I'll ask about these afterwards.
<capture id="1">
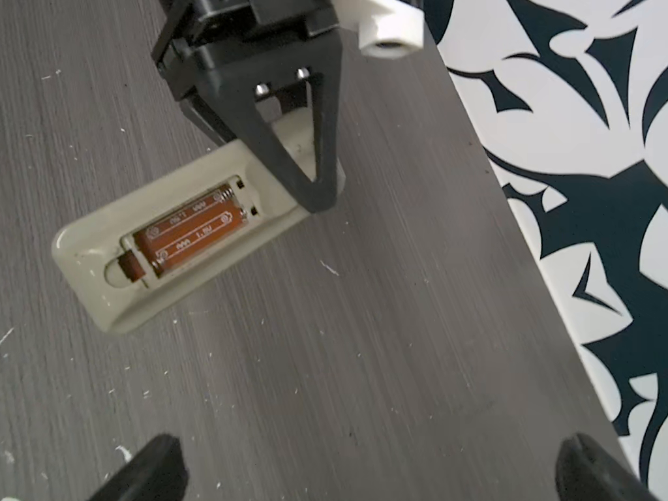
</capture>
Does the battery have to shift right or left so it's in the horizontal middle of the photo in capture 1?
right
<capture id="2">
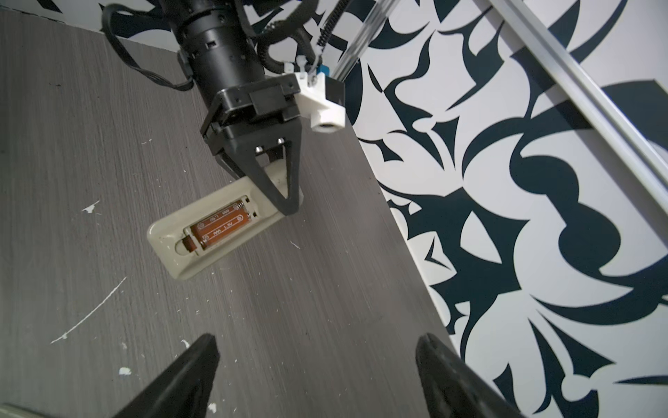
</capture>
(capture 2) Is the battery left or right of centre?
left
